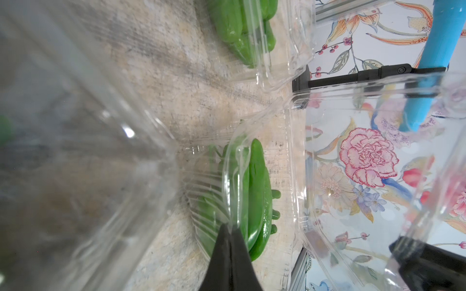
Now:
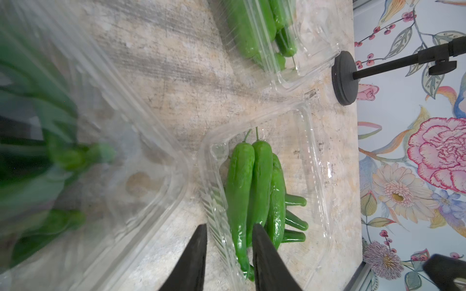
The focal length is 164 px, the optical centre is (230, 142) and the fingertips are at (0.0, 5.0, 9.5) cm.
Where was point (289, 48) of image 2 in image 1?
[268, 44]
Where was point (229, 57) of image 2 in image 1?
[203, 37]
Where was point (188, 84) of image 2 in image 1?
[150, 60]
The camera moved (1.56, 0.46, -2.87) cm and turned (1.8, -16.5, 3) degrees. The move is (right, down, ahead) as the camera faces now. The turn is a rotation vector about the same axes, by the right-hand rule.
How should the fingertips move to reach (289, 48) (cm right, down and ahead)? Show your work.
Same point in image 1: (268, 44)
Lens distortion: small
With the camera's turn undone = (268, 44) rotated by (-1.8, 16.5, -3) degrees = (316, 37)
Parallax in x = 316 - 289 = 27 px
Pixels from centre = 316 - 230 = 86 px
Depth = (focal length * move right - pixels from centre * move ahead) / parallax = (164 * 1.56 - 86 * (-2.87)) / 27 = (255.84 - (-246.82)) / 27 = 502.66 / 27 = 18.6 cm
Right of the camera ≈ 6.7 cm
Down from the camera ≈ -10.0 cm
Offset = (right, down, depth) - fingertips = (6.7, -10.0, 18.6) - (0.0, 5.0, 9.5) = (6.7, -15.0, 9.1) cm
Would closing now pinch that exact spot? no
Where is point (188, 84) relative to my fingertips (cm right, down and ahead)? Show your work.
Same point in image 1: (150, 60)
Lens distortion: small
With the camera's turn undone = (150, 60) rotated by (-1.8, 16.5, -3) degrees = (200, 76)
Parallax in x = 200 - 188 = 12 px
Pixels from centre = 200 - 230 = -30 px
Depth = (focal length * move right - pixels from centre * move ahead) / parallax = (164 * 1.56 - (-30) * (-2.87)) / 12 = (255.84 - 86.1) / 12 = 169.74 / 12 = 14.1 cm
Right of the camera ≈ -3.7 cm
Down from the camera ≈ -4.7 cm
Offset = (right, down, depth) - fingertips = (-3.7, -4.7, 14.1) - (0.0, 5.0, 9.5) = (-3.7, -9.7, 4.6) cm
Would closing now pinch that exact spot? no
